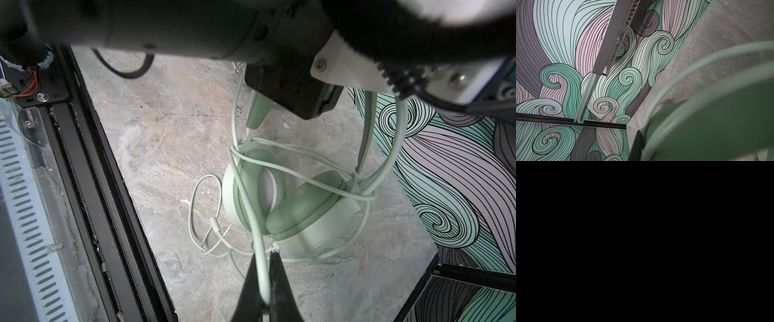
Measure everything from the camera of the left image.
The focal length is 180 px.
Input: What is the fingertip distance to the plug at (214, 224) in inches? Roughly is fine. Tell me briefly.
Output: From the fingertips, the distance to the plug at (214, 224) comes to 12 inches.
